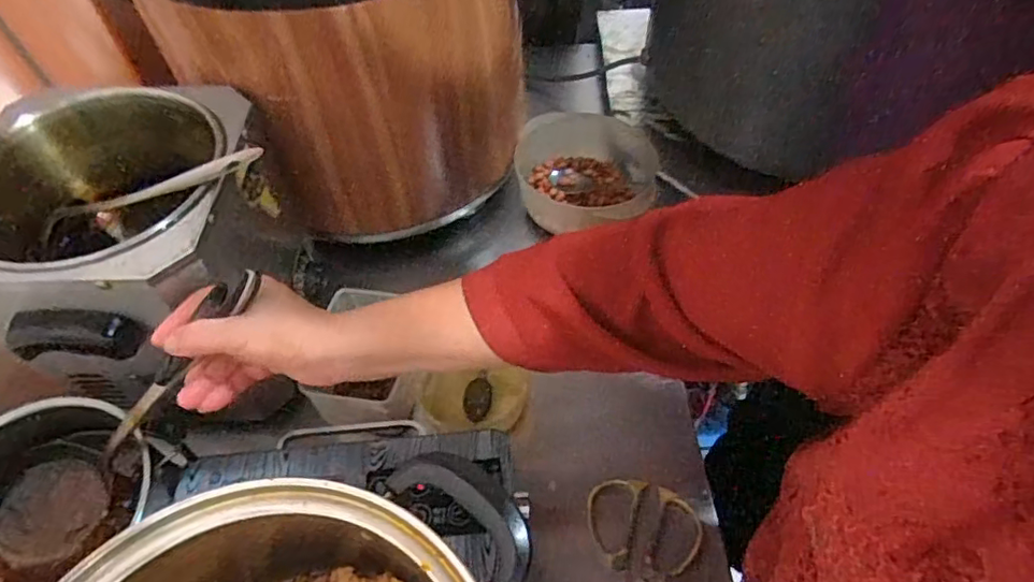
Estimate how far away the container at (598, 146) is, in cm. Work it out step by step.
Edges: (514, 167), (661, 167)
Real size ≈ 16.5 cm
Size in the image = 661 − 514 = 147 px
Focal length ≈ 620 px
Distance = focal length × real size ÷ size in the image = 620 × 16.5 ÷ 147 = 69.6 cm
